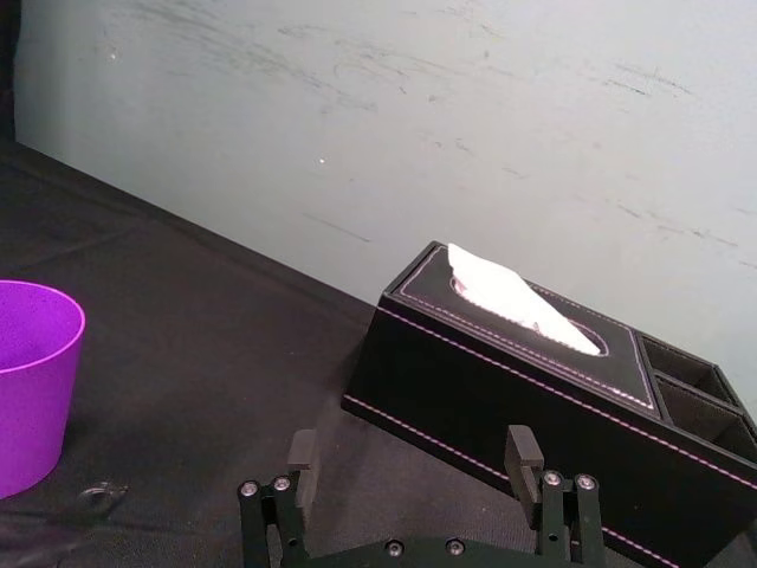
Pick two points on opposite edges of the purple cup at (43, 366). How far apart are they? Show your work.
Physical size ≈ 9.0 cm
Opposite edges: (43, 285), (43, 478)
Size in the image = 478 − 285 = 193 px
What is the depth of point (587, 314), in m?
0.353
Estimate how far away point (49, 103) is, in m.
0.837
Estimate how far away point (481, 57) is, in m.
0.583
